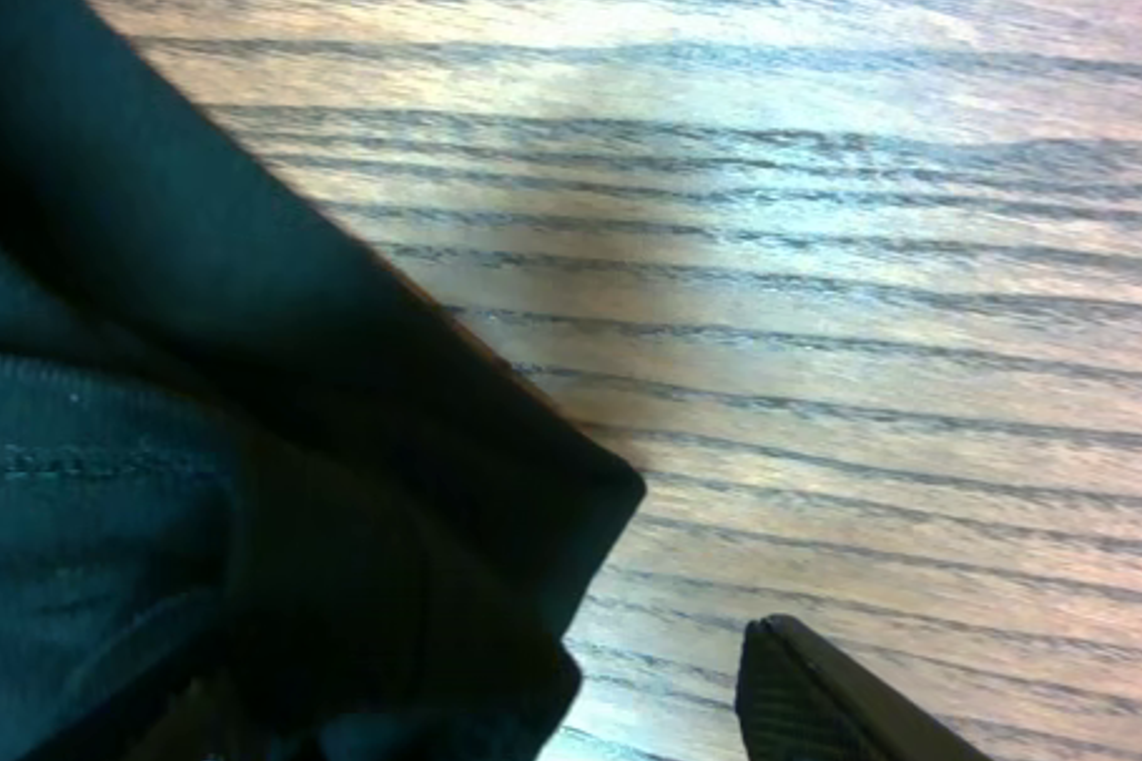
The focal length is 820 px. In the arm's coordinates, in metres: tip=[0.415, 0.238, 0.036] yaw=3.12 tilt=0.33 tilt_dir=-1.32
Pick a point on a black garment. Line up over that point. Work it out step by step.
Black garment: pixel (106, 428)
Going straight down, the gripper lands at: (515, 600)
Offset right in the picture ≈ -0.064 m
Offset up in the picture ≈ 0.021 m
Picture right, in the arm's axes = (cos(yaw), sin(yaw)) = (cos(3.12), sin(3.12)) = (-1.000, 0.022)
Picture up, in the arm's axes = (-sin(yaw), cos(yaw)) = (-0.022, -1.000)
Move = offset right × picture right + offset up × picture up = -0.064 × (-1.000, 0.022) + 0.021 × (-0.022, -1.000) = (0.064, -0.022) m
Goal = tip + move = (0.415, 0.238) + (0.064, -0.022) = (0.479, 0.216) m
Distance to move = √(0.064² + (-0.022)²) = 0.068 m
Lined up before the move (within 0.02 m)? 0.068 ≥ 0.02, so no
